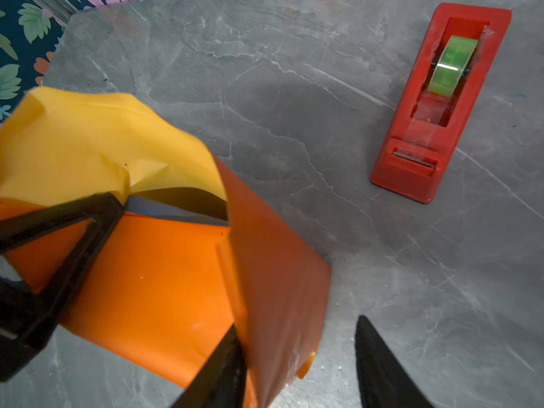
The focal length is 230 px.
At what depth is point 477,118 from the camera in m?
0.21

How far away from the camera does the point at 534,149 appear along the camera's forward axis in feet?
0.61

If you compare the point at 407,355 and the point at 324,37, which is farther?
the point at 324,37

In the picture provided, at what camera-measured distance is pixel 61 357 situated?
32.3cm

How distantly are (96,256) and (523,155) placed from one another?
0.35 metres

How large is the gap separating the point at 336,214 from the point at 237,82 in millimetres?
233

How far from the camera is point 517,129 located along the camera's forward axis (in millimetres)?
196

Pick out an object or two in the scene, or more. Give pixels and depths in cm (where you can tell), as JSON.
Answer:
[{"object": "red tape dispenser", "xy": [441, 99], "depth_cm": 17.7}, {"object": "gift box", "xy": [173, 213]}]

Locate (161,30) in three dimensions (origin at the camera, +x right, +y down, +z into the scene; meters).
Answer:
(-0.199, -0.296, 0.432)

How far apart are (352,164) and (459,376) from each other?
0.647 ft

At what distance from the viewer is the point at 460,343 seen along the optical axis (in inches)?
6.98

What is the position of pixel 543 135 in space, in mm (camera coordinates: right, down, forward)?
(256, -60, 187)

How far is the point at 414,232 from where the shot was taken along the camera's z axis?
209mm

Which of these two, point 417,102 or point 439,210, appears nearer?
point 417,102

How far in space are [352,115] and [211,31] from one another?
28.6 cm

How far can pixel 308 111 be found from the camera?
0.925 ft

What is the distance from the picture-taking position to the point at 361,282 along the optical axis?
215 mm

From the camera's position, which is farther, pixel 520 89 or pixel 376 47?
pixel 376 47
